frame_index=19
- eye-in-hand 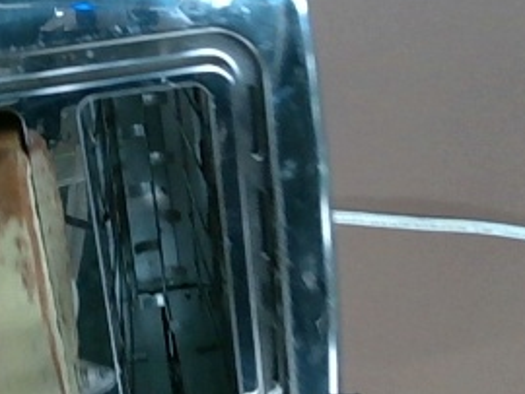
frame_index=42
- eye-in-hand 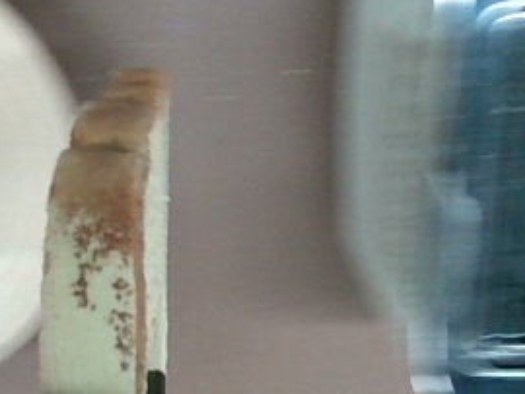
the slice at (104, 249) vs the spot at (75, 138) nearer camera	slice at (104, 249)
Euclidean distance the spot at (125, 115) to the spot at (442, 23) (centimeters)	18
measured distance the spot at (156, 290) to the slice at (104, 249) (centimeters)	8
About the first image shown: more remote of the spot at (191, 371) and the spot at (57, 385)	spot at (191, 371)
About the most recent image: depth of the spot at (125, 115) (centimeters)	16
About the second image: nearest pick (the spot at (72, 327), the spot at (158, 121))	spot at (72, 327)
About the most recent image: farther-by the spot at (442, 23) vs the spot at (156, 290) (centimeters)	10
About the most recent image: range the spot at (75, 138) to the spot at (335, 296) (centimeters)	40
